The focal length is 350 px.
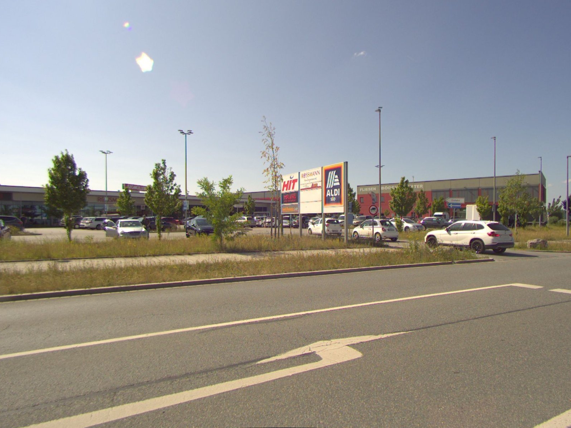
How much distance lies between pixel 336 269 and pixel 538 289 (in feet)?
16.3

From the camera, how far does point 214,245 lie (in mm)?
15346

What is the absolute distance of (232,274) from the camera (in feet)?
30.4

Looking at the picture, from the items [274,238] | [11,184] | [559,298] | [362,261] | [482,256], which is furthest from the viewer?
[11,184]

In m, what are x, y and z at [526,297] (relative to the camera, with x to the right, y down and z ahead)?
(4.53, 1.52, 6.62)

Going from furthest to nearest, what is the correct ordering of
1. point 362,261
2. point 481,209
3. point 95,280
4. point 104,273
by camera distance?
point 481,209 → point 362,261 → point 104,273 → point 95,280

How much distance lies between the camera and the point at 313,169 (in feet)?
73.9

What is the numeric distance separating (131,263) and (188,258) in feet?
8.16

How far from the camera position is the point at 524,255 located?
15.6 meters

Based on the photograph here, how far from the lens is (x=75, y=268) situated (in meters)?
9.66

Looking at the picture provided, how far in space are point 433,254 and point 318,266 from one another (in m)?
5.40

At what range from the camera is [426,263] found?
12.5 m

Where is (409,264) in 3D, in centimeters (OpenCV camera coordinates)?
(428, 167, 1219)

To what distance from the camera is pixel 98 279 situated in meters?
7.94

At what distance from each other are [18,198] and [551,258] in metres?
72.2

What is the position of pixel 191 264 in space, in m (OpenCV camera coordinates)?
(-2.93, 1.49, 10.89)

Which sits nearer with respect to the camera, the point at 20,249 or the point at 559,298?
the point at 559,298

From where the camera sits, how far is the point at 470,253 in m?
14.3

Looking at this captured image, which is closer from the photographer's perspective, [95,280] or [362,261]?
[95,280]

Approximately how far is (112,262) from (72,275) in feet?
5.45

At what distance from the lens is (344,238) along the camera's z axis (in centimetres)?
1982

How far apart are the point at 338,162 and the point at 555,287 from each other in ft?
44.7

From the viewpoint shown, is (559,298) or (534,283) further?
(534,283)
